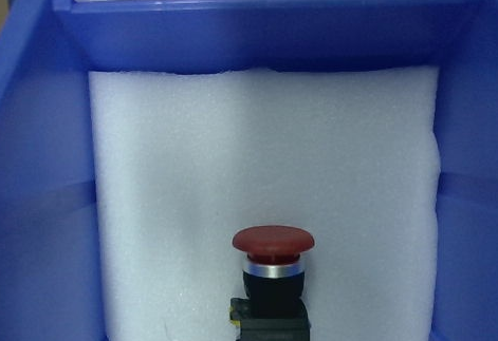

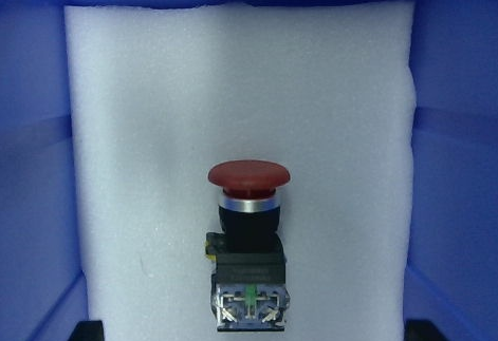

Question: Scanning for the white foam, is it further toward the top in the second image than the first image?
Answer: yes

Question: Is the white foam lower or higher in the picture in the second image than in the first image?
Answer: higher

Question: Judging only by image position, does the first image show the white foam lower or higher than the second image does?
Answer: lower

